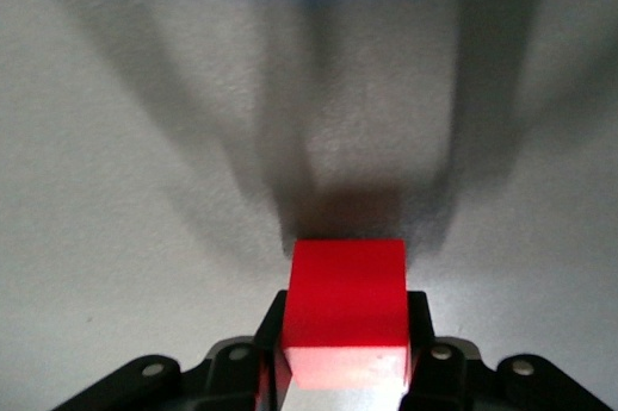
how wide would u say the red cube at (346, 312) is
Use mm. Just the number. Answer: 35
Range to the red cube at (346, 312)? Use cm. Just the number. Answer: 12.9
